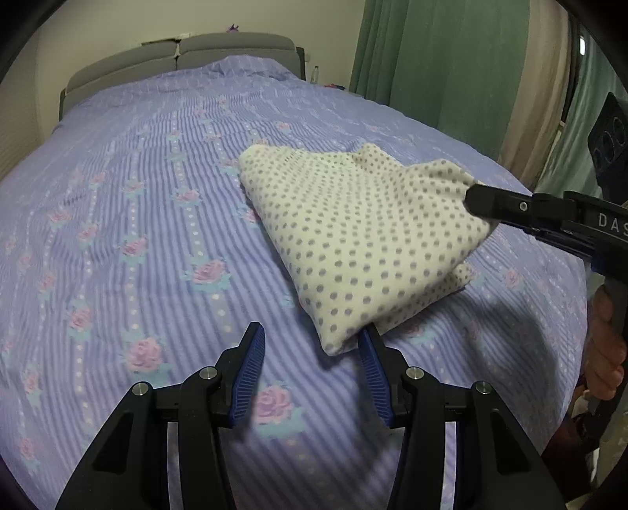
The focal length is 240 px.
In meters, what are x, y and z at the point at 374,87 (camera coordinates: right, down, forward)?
(0.501, -1.438, 1.497)

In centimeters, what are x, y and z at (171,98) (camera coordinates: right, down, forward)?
(-43.6, -51.7, 50.8)

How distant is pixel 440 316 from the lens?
15.2 centimetres

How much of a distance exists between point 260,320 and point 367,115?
1.839ft

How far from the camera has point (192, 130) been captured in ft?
0.908

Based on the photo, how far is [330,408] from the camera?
0.340 feet

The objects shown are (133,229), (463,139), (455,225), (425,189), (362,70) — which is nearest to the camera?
(455,225)

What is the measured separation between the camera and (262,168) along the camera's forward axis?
179 mm

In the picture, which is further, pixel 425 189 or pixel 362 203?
pixel 362 203

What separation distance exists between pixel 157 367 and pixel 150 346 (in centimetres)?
1.2

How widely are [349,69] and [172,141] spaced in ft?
7.348

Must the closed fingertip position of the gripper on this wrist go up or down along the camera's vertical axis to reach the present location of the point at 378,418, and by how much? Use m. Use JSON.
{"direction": "down", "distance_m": 0.045}

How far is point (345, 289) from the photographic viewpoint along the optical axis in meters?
0.111

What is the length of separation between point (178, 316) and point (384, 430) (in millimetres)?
125

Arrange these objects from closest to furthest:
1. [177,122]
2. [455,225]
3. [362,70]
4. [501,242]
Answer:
[455,225] < [501,242] < [177,122] < [362,70]

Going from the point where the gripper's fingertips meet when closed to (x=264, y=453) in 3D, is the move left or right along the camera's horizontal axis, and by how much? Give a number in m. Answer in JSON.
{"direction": "left", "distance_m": 0.022}

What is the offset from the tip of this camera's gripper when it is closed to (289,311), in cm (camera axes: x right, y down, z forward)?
(-1.3, -0.9, 0.1)

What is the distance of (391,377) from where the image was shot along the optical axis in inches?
2.92

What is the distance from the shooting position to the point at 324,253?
0.402ft

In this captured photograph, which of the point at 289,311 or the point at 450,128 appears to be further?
the point at 450,128

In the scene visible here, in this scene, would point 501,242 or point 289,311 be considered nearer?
point 289,311

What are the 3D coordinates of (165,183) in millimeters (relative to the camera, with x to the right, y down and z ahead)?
(-142, -80, 190)

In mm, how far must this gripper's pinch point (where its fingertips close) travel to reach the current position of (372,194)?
97

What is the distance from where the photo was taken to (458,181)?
0.366 ft

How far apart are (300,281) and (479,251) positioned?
213mm

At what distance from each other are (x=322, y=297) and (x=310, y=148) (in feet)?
0.760

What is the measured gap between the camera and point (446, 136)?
0.566 meters
